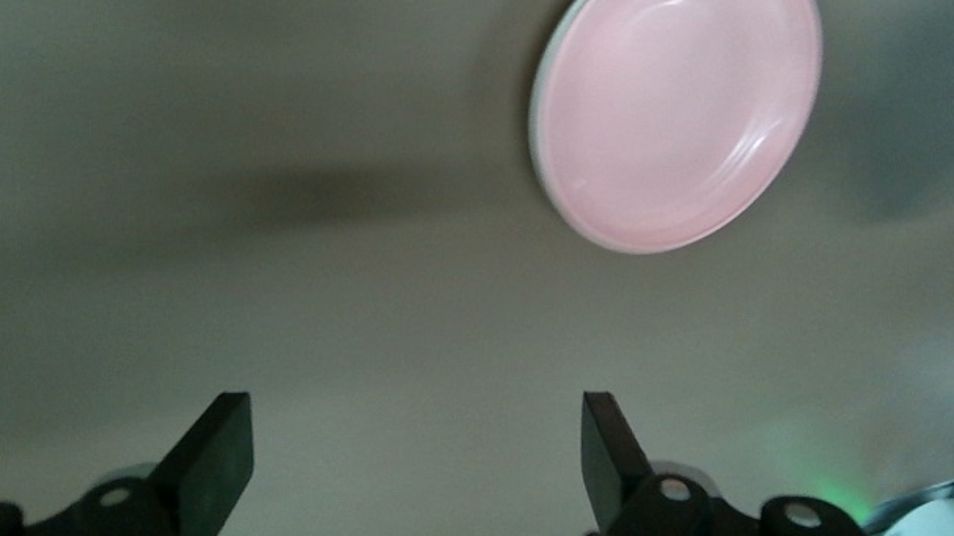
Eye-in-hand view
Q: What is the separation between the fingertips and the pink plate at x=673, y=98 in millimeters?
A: 293mm
